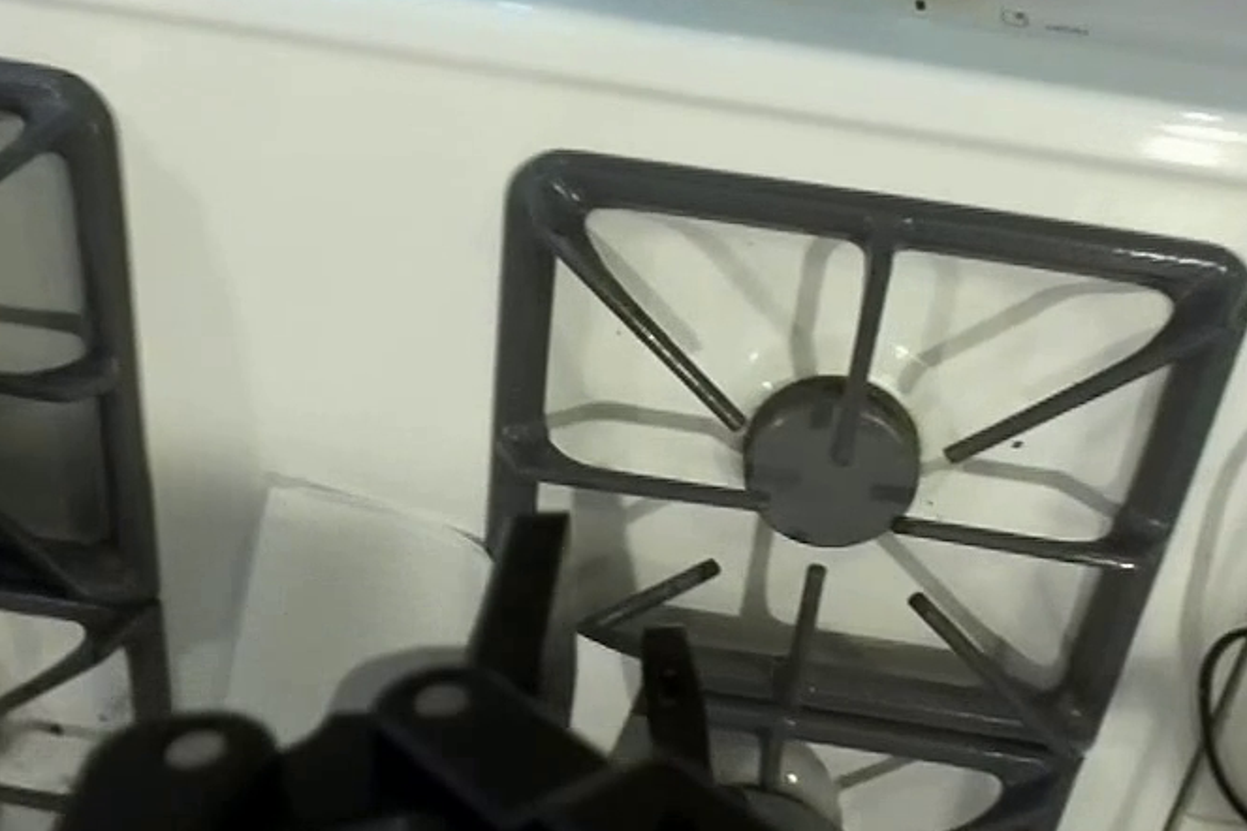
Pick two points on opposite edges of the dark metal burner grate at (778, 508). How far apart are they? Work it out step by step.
Actual size ~ 26.0 cm
Edge pixels: (494, 466), (1158, 564)
Apparent size = sqrt((1158 - 494)**2 + (564 - 466)**2) = 671 px
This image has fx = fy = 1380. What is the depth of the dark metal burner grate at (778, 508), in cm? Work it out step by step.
Depth = focal length * actual size / apparent size = 1380 * 26.0 / 671 = 53.5 cm
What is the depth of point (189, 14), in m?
0.470
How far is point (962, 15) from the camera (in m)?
0.484
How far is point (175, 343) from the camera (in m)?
0.544
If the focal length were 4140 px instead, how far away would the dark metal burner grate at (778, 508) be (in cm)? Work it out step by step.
Depth = focal length * actual size / apparent size = 4140 * 26.0 / 671 = 160.4 cm
